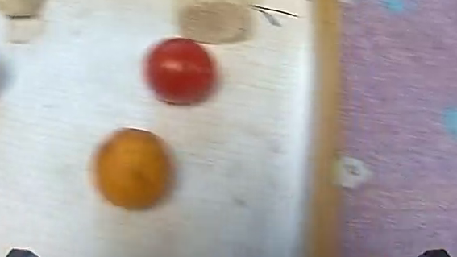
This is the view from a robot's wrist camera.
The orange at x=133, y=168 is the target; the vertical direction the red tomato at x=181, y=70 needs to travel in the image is down.
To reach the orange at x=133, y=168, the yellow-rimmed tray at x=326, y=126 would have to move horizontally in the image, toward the left.
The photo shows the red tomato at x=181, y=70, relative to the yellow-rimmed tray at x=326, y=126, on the left.
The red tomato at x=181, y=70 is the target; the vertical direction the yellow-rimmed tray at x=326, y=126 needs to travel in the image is up.
